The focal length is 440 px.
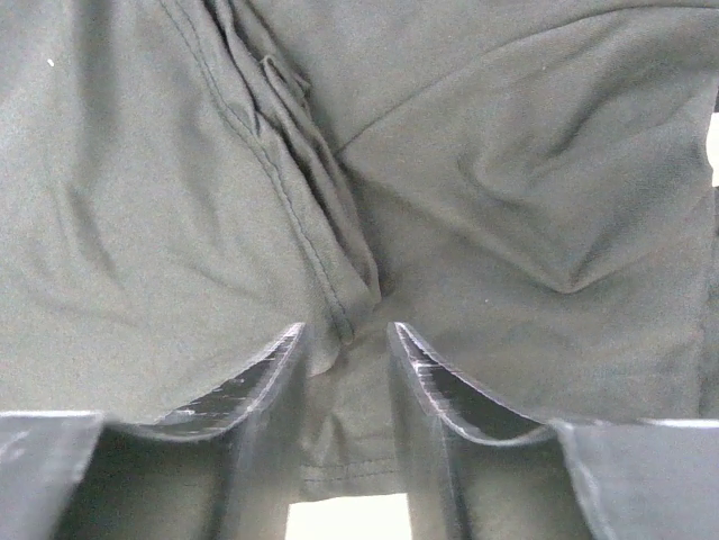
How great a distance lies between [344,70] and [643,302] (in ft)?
0.466

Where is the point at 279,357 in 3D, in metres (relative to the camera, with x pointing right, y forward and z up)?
(-0.020, 0.109, -0.021)

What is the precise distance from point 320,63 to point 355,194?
2.04 inches

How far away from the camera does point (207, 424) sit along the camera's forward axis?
0.228 feet

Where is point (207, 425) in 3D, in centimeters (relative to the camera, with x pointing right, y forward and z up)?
(-2.4, 6.9, -2.4)

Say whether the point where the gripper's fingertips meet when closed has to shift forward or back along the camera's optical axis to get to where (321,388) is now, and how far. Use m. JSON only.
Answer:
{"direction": "forward", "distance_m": 0.036}

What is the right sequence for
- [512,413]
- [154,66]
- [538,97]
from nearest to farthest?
[512,413], [538,97], [154,66]

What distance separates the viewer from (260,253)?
172 millimetres

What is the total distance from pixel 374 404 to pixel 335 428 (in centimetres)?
2.0

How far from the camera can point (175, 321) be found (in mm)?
189

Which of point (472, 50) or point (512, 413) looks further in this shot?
point (472, 50)

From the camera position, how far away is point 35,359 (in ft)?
0.661

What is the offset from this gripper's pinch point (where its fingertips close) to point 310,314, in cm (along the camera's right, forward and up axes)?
(-1.5, 2.0, 0.5)

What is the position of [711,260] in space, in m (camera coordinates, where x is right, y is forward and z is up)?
(0.126, 0.155, 0.005)

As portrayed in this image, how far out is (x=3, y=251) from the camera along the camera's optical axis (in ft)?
0.645

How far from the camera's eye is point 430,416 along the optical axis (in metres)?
0.076

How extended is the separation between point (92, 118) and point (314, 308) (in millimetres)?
116

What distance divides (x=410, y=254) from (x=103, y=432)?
148mm

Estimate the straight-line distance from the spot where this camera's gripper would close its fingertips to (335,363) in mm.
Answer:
40

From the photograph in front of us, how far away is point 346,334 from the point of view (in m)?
0.162

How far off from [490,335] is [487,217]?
0.153 feet

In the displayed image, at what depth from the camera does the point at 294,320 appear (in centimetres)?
17.4

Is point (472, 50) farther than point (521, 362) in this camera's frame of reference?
No

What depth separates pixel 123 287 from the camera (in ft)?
0.615

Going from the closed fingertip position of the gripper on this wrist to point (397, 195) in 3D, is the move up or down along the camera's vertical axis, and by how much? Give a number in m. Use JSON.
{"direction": "up", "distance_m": 0.050}

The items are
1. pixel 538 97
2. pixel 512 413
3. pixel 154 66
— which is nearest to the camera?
pixel 512 413
